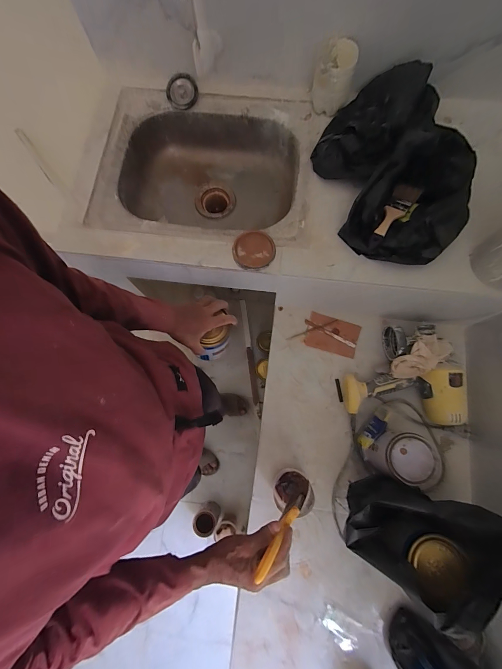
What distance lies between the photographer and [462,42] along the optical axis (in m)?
0.588

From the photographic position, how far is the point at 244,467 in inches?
53.33

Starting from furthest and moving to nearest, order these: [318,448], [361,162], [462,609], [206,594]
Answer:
[206,594] > [318,448] > [361,162] > [462,609]

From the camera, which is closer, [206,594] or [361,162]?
[361,162]

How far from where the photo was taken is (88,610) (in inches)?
13.58

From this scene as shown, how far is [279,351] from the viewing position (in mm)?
746

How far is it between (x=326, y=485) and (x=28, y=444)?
2.115 ft

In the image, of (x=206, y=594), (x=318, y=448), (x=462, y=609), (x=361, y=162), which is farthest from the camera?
(x=206, y=594)

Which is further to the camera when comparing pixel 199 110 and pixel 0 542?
pixel 199 110

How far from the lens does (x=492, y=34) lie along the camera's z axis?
56.5 cm

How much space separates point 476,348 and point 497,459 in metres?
0.267

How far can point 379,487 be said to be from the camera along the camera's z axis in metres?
0.546

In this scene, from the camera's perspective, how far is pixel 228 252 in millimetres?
611

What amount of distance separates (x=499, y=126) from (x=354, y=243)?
46.1 centimetres

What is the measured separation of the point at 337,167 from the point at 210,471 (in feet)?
4.148

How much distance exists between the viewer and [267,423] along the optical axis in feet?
2.362

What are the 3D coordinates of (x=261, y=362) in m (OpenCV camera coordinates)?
(0.048, 0.132, 1.329)

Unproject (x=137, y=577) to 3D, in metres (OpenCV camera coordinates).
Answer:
(-0.158, 0.339, 0.394)

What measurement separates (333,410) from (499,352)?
0.393 m

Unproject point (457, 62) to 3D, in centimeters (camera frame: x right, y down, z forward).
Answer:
(44.9, -59.0, 61.4)

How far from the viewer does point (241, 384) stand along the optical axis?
1.412 metres

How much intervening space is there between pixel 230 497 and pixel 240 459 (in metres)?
0.234

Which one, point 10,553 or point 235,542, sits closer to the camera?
point 10,553
